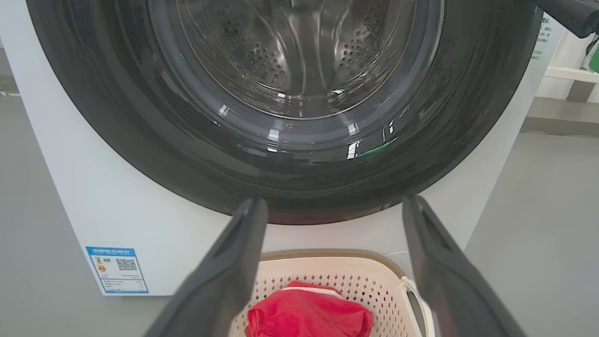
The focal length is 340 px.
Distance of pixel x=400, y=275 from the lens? Depth: 19.2 in.
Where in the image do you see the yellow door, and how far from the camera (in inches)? This image doesn't seem to have a yellow door in it.
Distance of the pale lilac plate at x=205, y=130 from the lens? I can't answer that: there isn't a pale lilac plate in the photo.
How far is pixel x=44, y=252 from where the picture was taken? Depth: 26.6 in.
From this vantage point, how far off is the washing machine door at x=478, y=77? 13.2 in.
